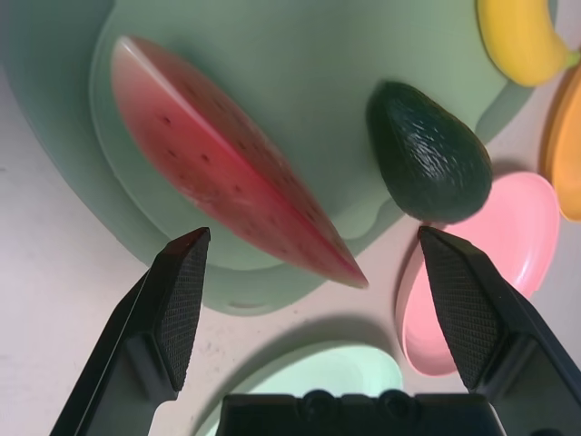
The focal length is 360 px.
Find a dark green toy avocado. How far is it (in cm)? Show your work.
Pixel: (434, 163)
Edge pixels: (367, 118), (483, 203)
Size in pixels = √((483 - 367)² + (203 - 118)²) = 144 px
True size ≈ 8.4 cm
Depth = focal length × true size / size in pixels = 360 × 8.4 / 144 = 21.0 cm
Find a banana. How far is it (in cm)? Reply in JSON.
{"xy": [523, 44], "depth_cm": 21.9}
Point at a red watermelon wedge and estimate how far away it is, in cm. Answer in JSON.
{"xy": [196, 136], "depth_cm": 11.4}
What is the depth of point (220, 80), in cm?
15.9
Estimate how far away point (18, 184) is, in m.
0.140
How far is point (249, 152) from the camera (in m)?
0.124
